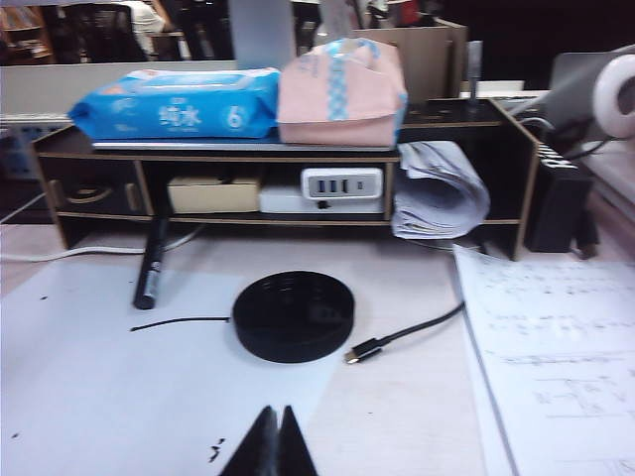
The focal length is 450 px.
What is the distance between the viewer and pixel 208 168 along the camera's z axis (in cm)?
48.4

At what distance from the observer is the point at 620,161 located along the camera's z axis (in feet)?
1.751

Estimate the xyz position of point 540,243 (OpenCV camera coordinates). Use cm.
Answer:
(22.0, 0.7, 45.9)

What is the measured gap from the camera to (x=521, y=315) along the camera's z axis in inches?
14.67

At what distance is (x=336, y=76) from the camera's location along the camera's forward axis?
412mm

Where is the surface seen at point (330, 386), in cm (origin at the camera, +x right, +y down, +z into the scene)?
(0.5, 10.3, 31.2)

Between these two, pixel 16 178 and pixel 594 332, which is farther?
pixel 16 178

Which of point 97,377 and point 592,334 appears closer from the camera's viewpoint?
point 97,377

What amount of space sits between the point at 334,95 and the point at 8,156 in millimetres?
556

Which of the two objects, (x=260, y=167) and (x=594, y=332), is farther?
(x=260, y=167)

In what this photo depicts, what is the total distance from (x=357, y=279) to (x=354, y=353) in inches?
4.29

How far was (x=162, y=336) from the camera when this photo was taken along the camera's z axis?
36.5 centimetres

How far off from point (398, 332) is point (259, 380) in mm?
107

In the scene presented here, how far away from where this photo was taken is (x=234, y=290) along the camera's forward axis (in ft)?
1.380

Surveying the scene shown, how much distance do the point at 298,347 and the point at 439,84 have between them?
431 mm

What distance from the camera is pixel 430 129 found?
502 millimetres

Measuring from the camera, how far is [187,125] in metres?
0.427

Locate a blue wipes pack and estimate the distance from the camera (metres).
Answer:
(180, 102), 0.423 metres
